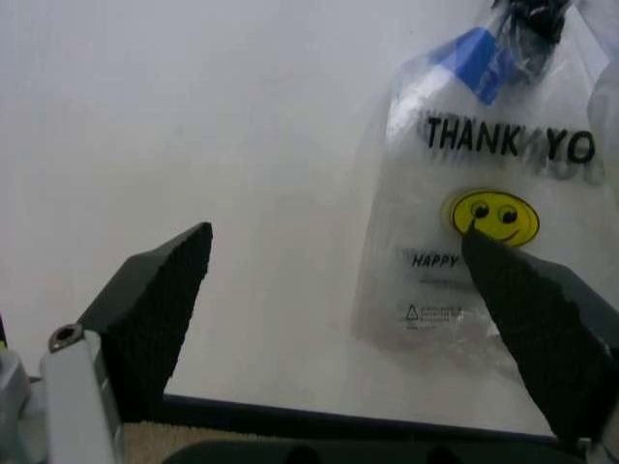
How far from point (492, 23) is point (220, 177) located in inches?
16.96

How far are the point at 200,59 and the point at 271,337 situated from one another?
14.82 inches

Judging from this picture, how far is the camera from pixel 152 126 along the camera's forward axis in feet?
1.603

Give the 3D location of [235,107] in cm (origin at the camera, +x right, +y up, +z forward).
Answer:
(-10.9, 14.3, 47.9)

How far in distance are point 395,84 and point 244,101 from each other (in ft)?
0.739

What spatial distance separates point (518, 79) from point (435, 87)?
0.108 metres

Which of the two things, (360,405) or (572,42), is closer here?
(572,42)

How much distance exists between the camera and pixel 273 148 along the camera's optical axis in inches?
19.51

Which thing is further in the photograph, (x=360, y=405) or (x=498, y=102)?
(x=360, y=405)

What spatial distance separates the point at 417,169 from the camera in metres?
0.474

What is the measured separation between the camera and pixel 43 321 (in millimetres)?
593

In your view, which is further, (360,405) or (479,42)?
(360,405)

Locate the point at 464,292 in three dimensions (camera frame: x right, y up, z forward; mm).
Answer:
(267, -75, 532)

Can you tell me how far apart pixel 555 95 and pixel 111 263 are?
28.27 inches

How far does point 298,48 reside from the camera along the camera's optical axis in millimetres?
454

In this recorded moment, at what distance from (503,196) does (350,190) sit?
0.742 feet

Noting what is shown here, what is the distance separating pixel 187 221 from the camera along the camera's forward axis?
20.91 inches

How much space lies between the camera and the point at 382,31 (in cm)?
44.5

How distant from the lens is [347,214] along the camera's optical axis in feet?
1.722

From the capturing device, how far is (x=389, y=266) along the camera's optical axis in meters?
0.520

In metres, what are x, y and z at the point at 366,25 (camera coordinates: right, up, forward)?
(0.083, 0.219, 0.443)
